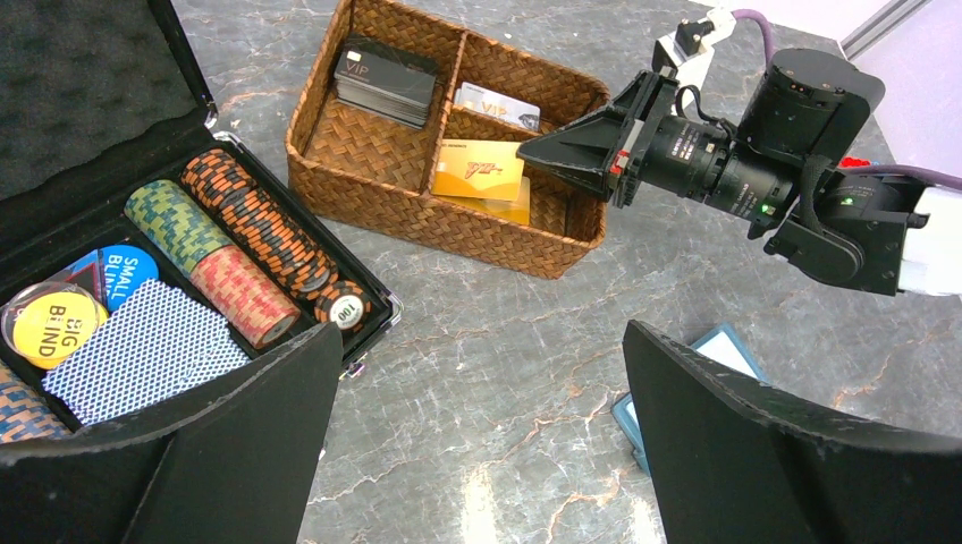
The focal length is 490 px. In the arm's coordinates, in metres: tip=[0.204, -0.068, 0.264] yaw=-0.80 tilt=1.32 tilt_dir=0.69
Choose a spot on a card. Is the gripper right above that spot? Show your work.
Card: at (479, 163)
Spot straight below the gripper: (382, 431)
Error right in the image ≈ 0.056 m
Error up in the image ≈ 0.217 m
Image right, in the arm's axes = (cos(yaw), sin(yaw)) = (cos(-0.80), sin(-0.80)) = (0.697, -0.717)
Image up, in the arm's axes = (-sin(yaw), cos(yaw)) = (0.717, 0.697)
Move = error right · image right + error up · image up = 0.056 · (0.697, -0.717) + 0.217 · (0.717, 0.697) = (0.195, 0.111) m
New position = tip + move = (0.204, -0.068) + (0.195, 0.111) = (0.399, 0.043) m
Distance to move = √(0.195² + 0.111²) = 0.224 m
Lined up (within 0.02 m)? 0.224 ≥ 0.02, so no
